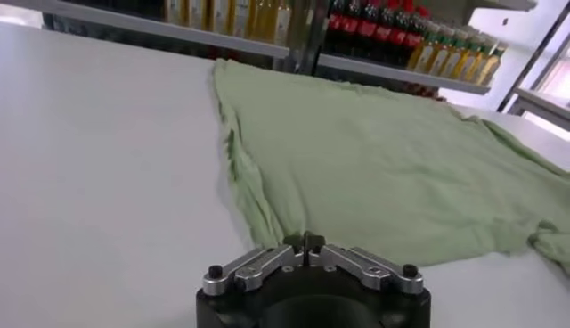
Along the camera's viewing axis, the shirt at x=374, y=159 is 37.7 cm out.
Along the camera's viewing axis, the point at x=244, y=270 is 16.6 cm out.
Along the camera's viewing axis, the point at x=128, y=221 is 22.0 cm out.
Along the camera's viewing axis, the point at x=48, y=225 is 20.1 cm out.
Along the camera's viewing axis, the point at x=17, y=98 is 30.8 cm out.
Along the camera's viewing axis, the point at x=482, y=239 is 29.7 cm out.
